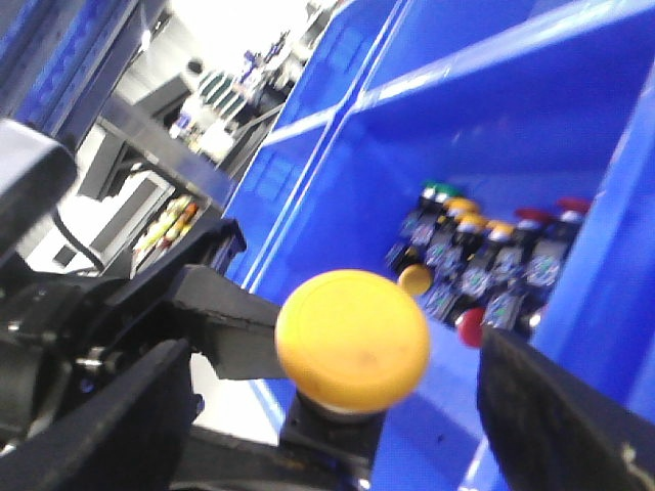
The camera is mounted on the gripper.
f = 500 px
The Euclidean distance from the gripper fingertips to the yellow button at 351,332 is 1.0cm.
